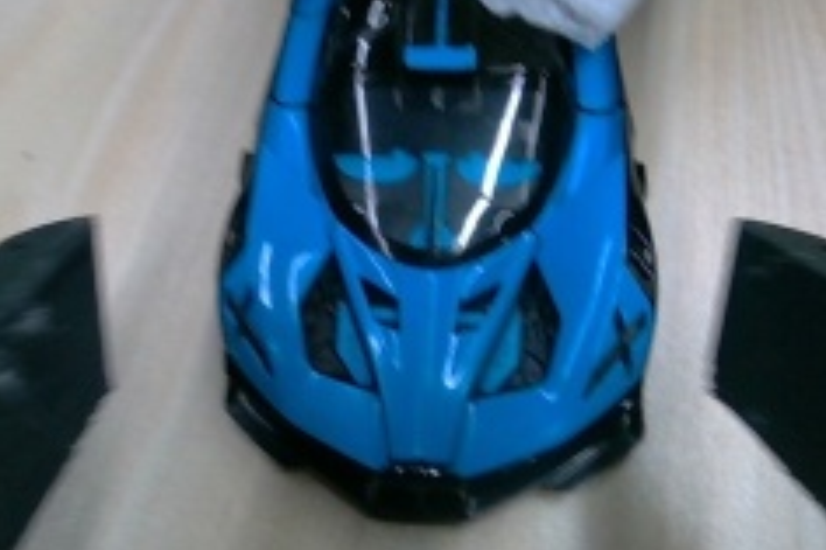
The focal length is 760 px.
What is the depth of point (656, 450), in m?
0.12
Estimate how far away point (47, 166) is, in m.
0.16
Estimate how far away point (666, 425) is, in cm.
12.2
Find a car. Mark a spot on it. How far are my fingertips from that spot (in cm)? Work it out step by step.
Where the fingertips would meet: pixel (407, 257), depth ≈ 11.4 cm
Car: pixel (439, 296), depth ≈ 11.4 cm
Ahead = object depth - fingertip depth = 11.4 - 11.4 = 0.0 cm
Right of the fingertips ≈ 0.5 cm
Down from the fingertips ≈ 0.6 cm
Total distance = sqrt(ahead^2 + right^2 + down^2) = sqrt(0.0^2 + 0.5^2 + 0.6^2) = 0.8 cm
